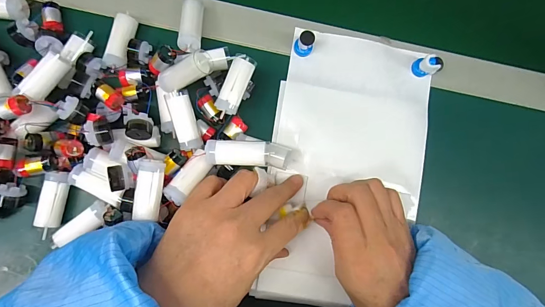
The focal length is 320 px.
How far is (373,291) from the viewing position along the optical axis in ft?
0.808

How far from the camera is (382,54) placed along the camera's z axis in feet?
1.093

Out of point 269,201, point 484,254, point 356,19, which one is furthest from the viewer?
point 356,19

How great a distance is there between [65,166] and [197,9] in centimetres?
18.8

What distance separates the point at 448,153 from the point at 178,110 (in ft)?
0.893

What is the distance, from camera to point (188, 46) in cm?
29.4

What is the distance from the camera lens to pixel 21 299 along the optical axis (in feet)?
0.706

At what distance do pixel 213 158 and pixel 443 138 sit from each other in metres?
0.237

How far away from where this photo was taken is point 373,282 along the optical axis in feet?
0.806

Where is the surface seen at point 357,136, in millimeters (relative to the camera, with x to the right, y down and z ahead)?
(88, -18, 329)

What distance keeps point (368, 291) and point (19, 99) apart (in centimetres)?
31.3

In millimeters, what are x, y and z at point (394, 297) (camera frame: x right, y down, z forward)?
(96, 113, 251)

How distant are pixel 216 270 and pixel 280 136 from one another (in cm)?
14.4

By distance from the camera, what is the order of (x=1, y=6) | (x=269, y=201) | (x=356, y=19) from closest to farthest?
(x=269, y=201)
(x=1, y=6)
(x=356, y=19)

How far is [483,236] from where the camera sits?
0.330 m

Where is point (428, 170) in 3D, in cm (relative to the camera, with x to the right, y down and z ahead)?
(15.8, 1.7, 32.5)

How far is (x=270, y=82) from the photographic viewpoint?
321mm

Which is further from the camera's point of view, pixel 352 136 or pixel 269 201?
pixel 352 136

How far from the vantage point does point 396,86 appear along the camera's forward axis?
0.329 meters

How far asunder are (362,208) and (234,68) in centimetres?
16.1

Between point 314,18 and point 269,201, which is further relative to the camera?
point 314,18

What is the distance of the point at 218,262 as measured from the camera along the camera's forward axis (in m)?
0.224

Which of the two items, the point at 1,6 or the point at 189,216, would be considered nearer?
the point at 189,216
